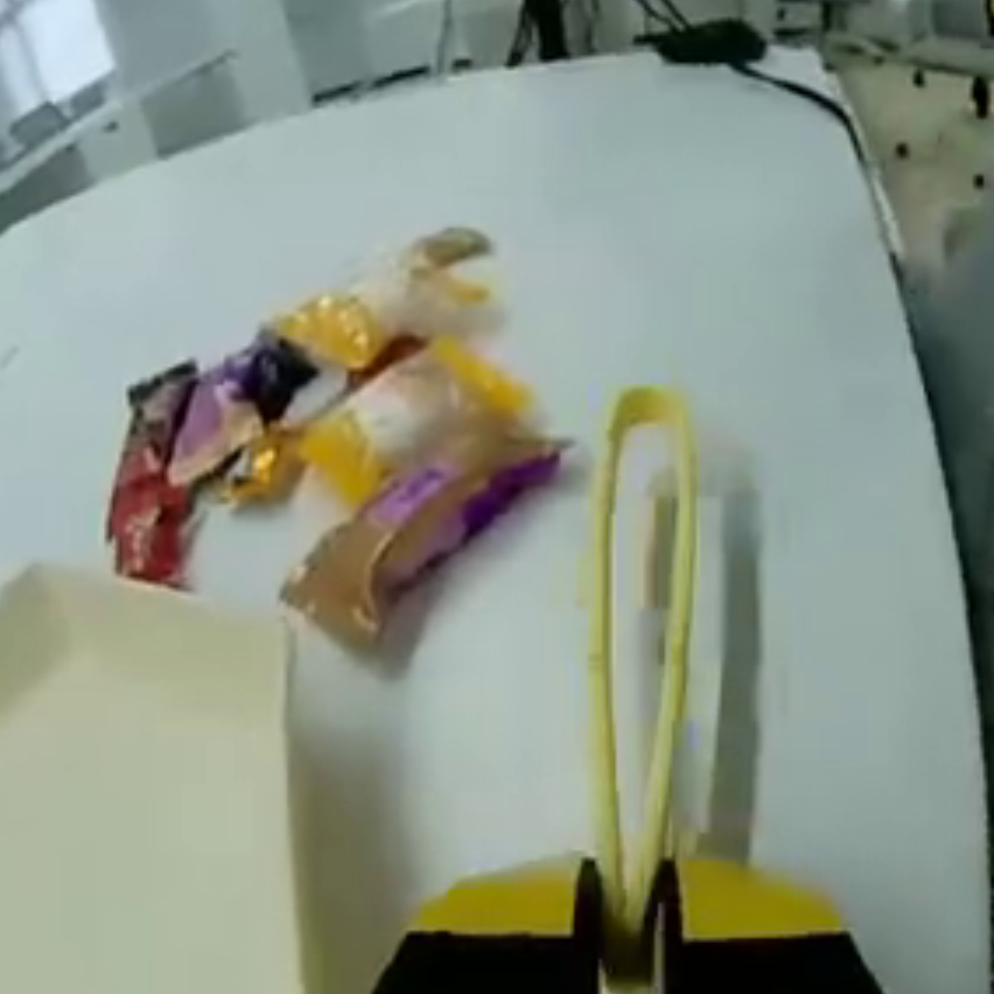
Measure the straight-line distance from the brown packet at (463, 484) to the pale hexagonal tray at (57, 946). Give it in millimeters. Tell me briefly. Close to 173 mm.
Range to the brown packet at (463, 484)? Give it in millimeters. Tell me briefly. 200 mm from the camera.
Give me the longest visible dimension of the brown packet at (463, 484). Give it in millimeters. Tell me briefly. Roughly 79 mm at its longest.
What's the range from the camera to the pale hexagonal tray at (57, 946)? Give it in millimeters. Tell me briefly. It's roughly 129 mm from the lens.
